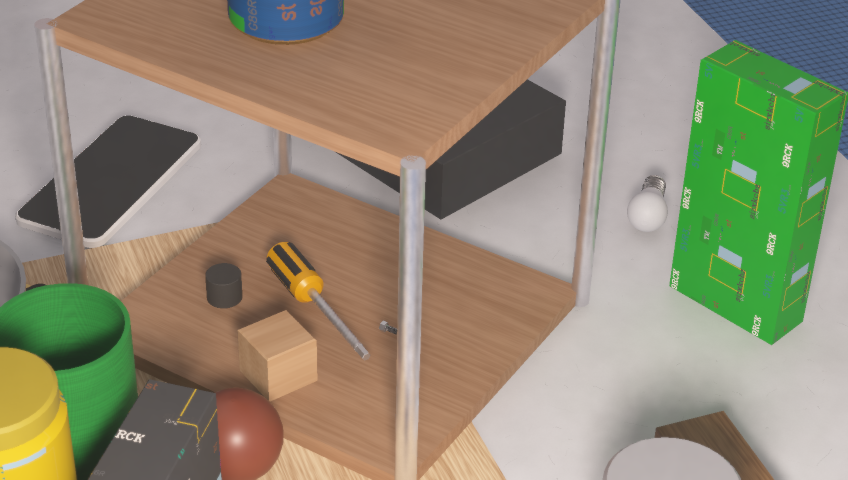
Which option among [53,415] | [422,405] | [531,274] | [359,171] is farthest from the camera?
[359,171]

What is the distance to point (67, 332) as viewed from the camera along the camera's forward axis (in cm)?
101.5

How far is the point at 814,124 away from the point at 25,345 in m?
0.485

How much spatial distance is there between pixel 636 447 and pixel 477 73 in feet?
0.726

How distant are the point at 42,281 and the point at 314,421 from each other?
0.242 meters

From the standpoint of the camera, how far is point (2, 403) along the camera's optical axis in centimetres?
87.0

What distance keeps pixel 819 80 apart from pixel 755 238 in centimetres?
11.3

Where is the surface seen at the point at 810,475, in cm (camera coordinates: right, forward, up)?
(23.4, 104.9, -14.3)

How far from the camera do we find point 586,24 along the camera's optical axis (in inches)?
40.02

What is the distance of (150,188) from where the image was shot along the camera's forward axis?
1.258 m

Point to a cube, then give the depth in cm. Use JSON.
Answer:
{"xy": [277, 355], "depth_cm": 105.2}

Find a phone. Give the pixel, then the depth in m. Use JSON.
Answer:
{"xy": [114, 178], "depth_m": 1.266}

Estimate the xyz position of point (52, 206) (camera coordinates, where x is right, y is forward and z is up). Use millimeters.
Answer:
(-265, 1236, 24)

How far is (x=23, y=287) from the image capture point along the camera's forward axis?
1082 millimetres

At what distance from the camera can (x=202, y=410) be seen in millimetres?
930

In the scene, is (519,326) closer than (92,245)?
Yes

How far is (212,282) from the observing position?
113.0cm

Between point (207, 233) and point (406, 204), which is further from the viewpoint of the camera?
point (207, 233)

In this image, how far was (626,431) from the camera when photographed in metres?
1.076
